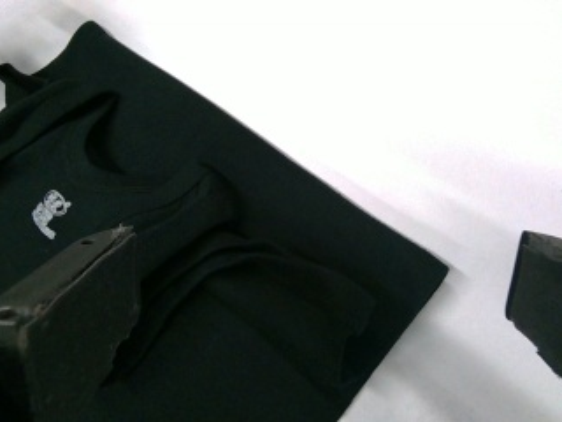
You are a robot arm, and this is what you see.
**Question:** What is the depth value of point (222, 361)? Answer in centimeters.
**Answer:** about 18 centimeters

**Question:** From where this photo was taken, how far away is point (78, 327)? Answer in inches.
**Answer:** about 3 inches

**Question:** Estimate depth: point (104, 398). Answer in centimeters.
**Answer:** about 19 centimeters

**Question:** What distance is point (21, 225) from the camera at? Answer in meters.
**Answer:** about 0.24 meters

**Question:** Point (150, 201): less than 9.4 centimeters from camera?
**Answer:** no

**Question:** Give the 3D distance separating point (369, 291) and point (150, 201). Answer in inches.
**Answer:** about 5 inches

